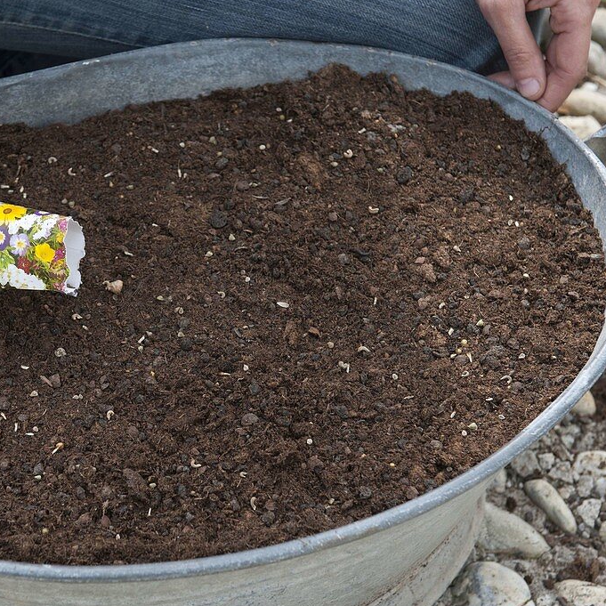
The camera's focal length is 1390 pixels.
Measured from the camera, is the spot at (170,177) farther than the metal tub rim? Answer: Yes
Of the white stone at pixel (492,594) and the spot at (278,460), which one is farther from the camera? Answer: The white stone at pixel (492,594)
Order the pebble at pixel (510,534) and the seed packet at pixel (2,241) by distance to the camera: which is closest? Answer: The seed packet
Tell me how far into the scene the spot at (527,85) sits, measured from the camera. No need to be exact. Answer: 111 centimetres
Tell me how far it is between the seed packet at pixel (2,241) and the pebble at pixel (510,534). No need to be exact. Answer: 48 centimetres
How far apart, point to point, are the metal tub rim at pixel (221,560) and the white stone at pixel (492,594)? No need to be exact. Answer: 36 centimetres
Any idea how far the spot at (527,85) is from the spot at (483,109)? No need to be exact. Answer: 4 centimetres
